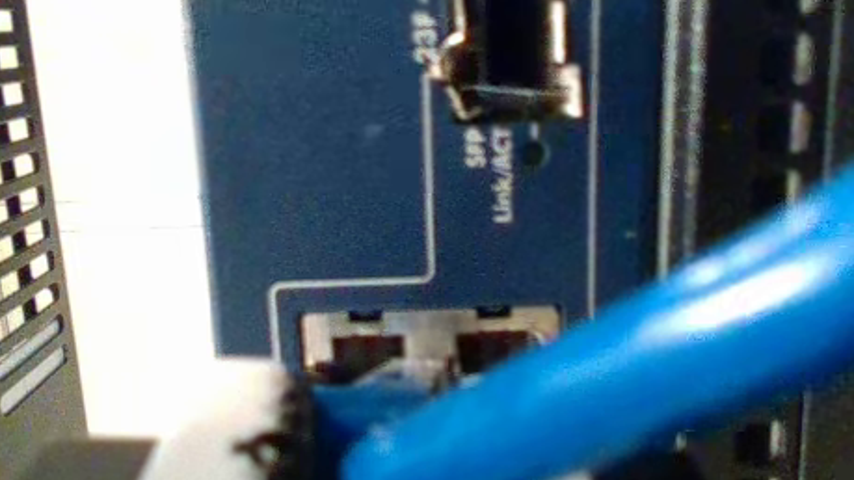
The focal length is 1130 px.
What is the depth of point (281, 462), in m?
0.088
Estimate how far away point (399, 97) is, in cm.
11.1
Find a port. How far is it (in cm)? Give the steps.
Position in the image: (507, 67)
Opposite edges: (446, 40), (570, 34)
Size in pixels = √((570 − 446)² + (40 − 34)²) = 124 px
True size ≈ 1.2 cm
Distance from the camera = focal length × true size / size in pixels = 1130 × 1.2 / 124 = 10.9 cm
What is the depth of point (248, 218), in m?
0.114
